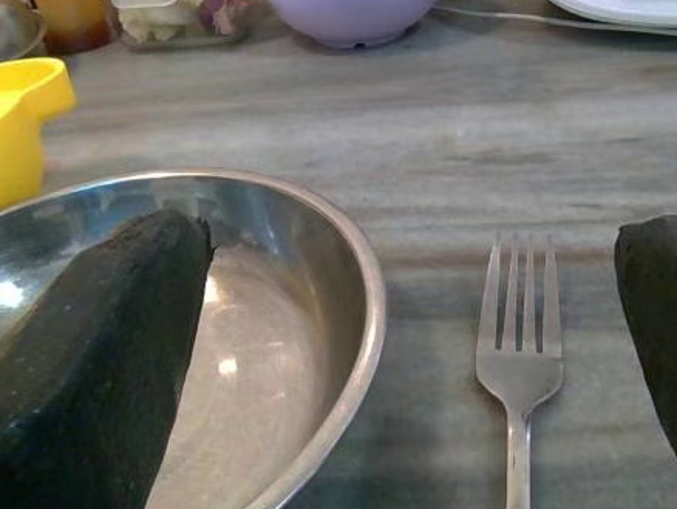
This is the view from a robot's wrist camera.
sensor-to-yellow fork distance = no yellow fork in view
the spot at <676, 387> depth (from camera) = 8.2 centimeters
